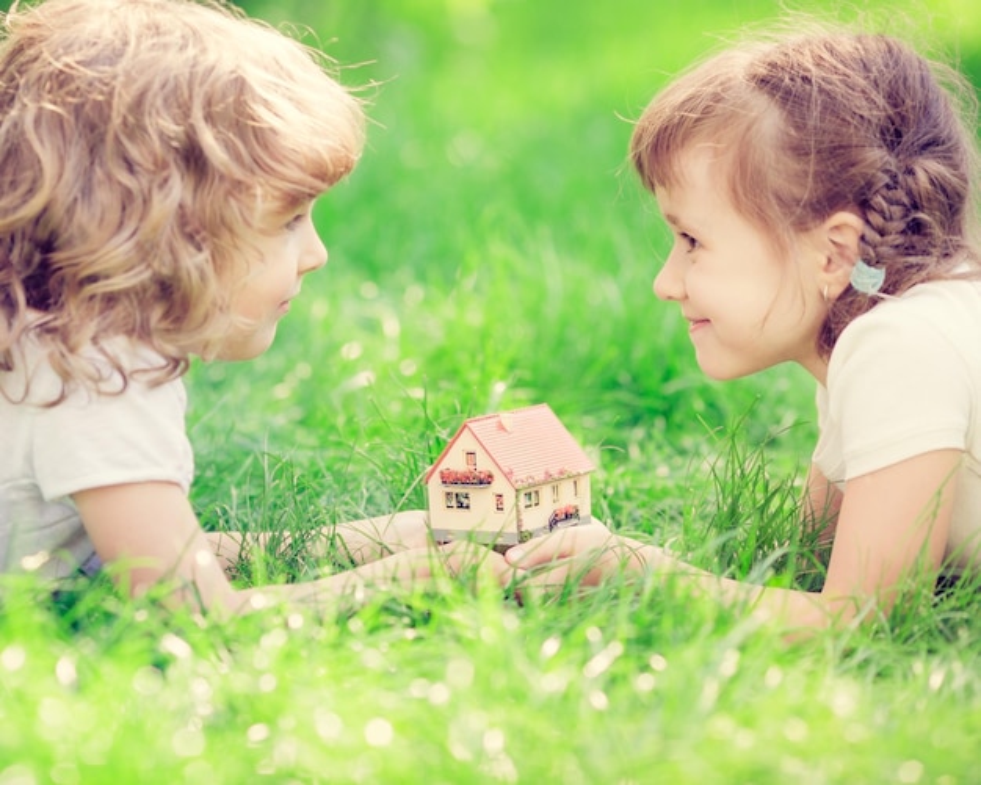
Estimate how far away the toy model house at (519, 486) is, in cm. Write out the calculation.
Edges: (425, 477), (590, 477)
Real span ≈ 28.1 cm
Span in the image = 590 − 425 = 165 px
Focal length ≈ 1450 px
Distance = focal length × real span / span in the image = 1450 × 28.1 / 165 = 246.9 cm
